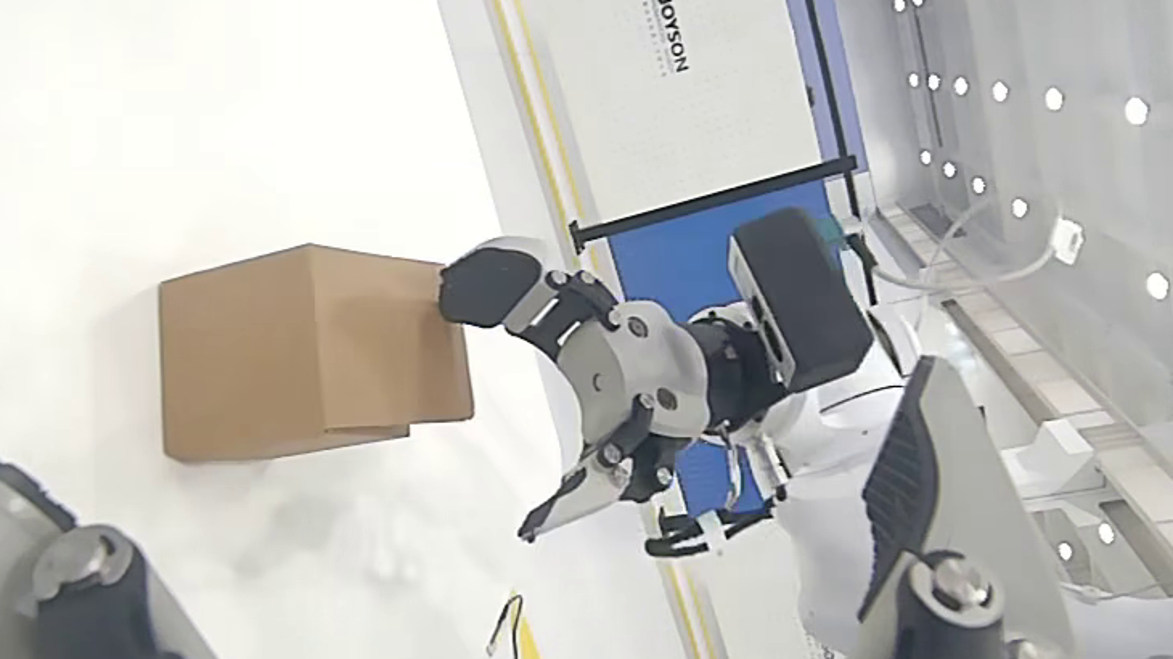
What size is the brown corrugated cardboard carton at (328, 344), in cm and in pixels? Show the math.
Physical size ≈ 13.3 cm
Edge pixels: (161, 372), (453, 324)
Apparent size = √((453 - 161)² + (372 - 324)²) = 296 px
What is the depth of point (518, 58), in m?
3.095
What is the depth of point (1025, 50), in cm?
611.7
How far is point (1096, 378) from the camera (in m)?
6.114
